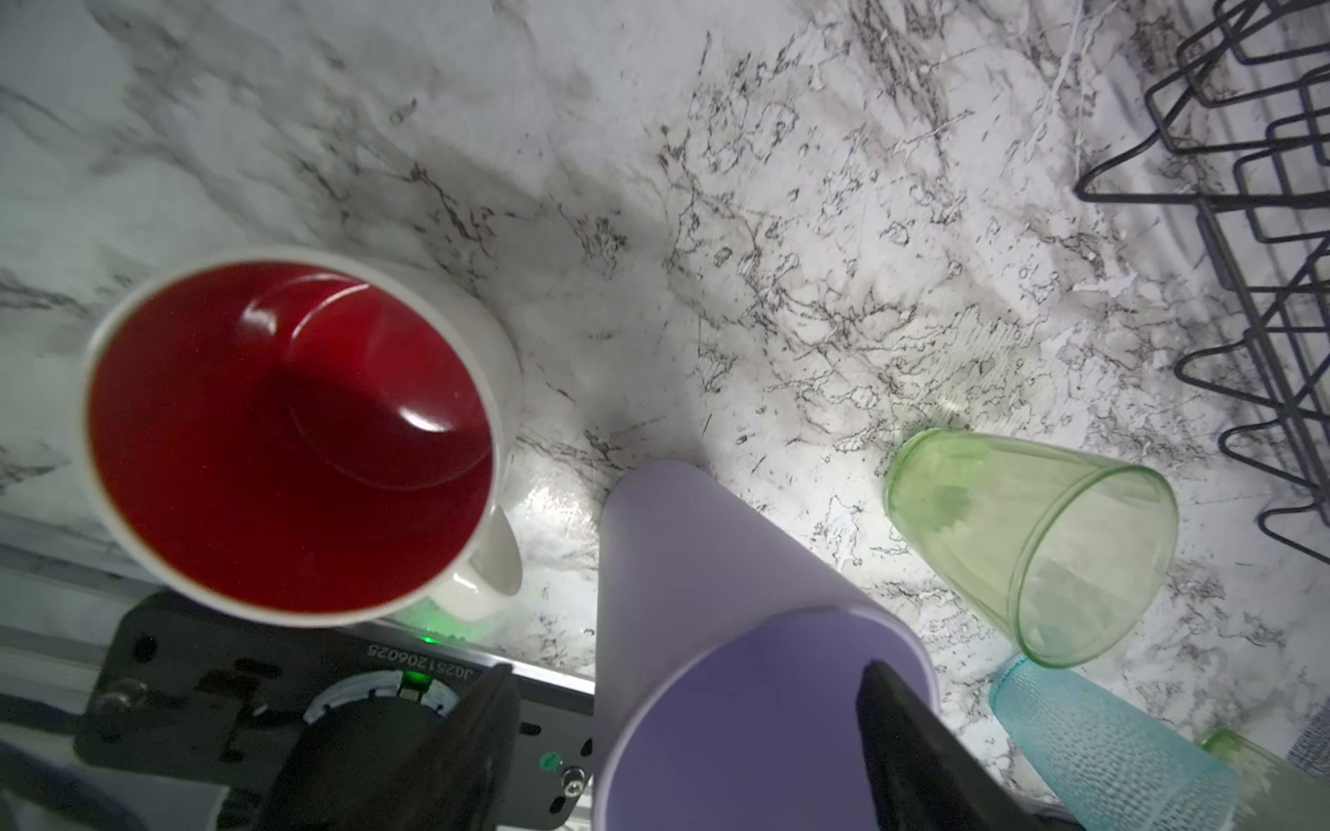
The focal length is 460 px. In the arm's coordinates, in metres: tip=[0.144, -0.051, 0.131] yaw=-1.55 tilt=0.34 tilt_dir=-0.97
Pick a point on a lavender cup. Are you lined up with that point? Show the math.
Lavender cup: at (719, 575)
Going straight down, the gripper lands at: (670, 667)
Error right in the image ≈ 0.017 m
Error up in the image ≈ 0.009 m
Image right, in the arm's axes = (cos(yaw), sin(yaw)) = (cos(-1.55), sin(-1.55)) = (0.021, -1.000)
Image up, in the arm's axes = (-sin(yaw), cos(yaw)) = (1.000, 0.021)
Move = error right × image right + error up × image up = 0.017 × (0.021, -1.000) + 0.009 × (1.000, 0.021) = (0.009, -0.017) m
Target = tip + move = (0.144, -0.051) + (0.009, -0.017) = (0.153, -0.068) m
Distance to move = √(0.009² + (-0.017)²) = 0.019 m
Lined up (within 0.02 m)? 0.019 < 0.02, so yes
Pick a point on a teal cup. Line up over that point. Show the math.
Teal cup: at (1102, 748)
Going straight down, the gripper lands at: (670, 667)
Error right in the image ≈ 0.270 m
Error up in the image ≈ -0.167 m
Image right, in the arm's axes = (cos(yaw), sin(yaw)) = (cos(-1.55), sin(-1.55)) = (0.021, -1.000)
Image up, in the arm's axes = (-sin(yaw), cos(yaw)) = (1.000, 0.021)
Move = error right × image right + error up × image up = 0.270 × (0.021, -1.000) + (-0.167) × (1.000, 0.021) = (-0.161, -0.274) m
Target = tip + move = (0.144, -0.051) + (-0.161, -0.274) = (-0.017, -0.325) m
Distance to move = √((-0.161)² + (-0.274)²) = 0.318 m
Lined up already (within 0.02 m)? 0.318 ≥ 0.02, so no
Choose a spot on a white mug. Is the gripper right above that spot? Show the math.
White mug: at (288, 431)
Going straight down, the gripper lands at: (670, 667)
Error right in the image ≈ -0.108 m
Error up in the image ≈ 0.028 m
Image right, in the arm's axes = (cos(yaw), sin(yaw)) = (cos(-1.55), sin(-1.55)) = (0.021, -1.000)
Image up, in the arm's axes = (-sin(yaw), cos(yaw)) = (1.000, 0.021)
Move = error right × image right + error up × image up = -0.108 × (0.021, -1.000) + 0.028 × (1.000, 0.021) = (0.026, 0.109) m
Target = tip + move = (0.144, -0.051) + (0.026, 0.109) = (0.170, 0.058) m
Distance to move = √(0.026² + 0.109²) = 0.112 m
Lined up (within 0.02 m)? 0.112 ≥ 0.02, so no
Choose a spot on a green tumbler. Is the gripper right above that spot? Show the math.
Green tumbler: at (1029, 532)
Going straight down, the gripper lands at: (670, 667)
Error right in the image ≈ 0.148 m
Error up in the image ≈ -0.008 m, after correcting for the viewing angle (in raw pixels, the point is above the landing spot)
Image right, in the arm's axes = (cos(yaw), sin(yaw)) = (cos(-1.55), sin(-1.55)) = (0.021, -1.000)
Image up, in the arm's axes = (-sin(yaw), cos(yaw)) = (1.000, 0.021)
Move = error right × image right + error up × image up = 0.148 × (0.021, -1.000) + (-0.008) × (1.000, 0.021) = (-0.005, -0.148) m
Target = tip + move = (0.144, -0.051) + (-0.005, -0.148) = (0.139, -0.199) m
Distance to move = √((-0.005)² + (-0.148)²) = 0.148 m
Lined up (within 0.02 m)? 0.148 ≥ 0.02, so no
